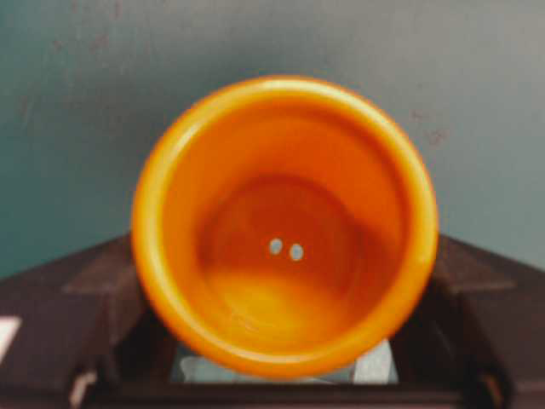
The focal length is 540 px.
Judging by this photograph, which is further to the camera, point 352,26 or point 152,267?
point 352,26

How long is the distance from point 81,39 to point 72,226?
0.222 ft

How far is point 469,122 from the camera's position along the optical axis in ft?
0.653

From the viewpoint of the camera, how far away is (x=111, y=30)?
0.196m

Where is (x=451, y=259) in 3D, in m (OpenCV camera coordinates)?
(0.034, 0.011, 0.098)

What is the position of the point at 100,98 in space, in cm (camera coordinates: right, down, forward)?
(-5.8, -3.6, 19.2)

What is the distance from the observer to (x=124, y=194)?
188 millimetres

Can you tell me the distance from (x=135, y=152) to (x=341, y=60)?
81mm

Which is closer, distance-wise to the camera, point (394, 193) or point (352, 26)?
point (394, 193)

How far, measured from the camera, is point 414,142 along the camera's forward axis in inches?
7.76

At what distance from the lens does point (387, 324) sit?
0.309 feet

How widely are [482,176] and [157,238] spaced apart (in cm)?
14.1

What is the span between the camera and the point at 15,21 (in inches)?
7.67

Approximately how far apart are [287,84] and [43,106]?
0.397ft

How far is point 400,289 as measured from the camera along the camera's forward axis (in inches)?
3.79

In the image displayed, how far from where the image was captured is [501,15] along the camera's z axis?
20.6cm

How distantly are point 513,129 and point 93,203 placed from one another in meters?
0.154

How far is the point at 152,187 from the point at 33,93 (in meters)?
0.117

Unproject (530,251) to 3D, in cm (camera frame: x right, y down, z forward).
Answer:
(9.6, 1.8, 19.4)

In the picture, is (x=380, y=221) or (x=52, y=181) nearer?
(x=380, y=221)

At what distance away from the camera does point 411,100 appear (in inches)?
7.82
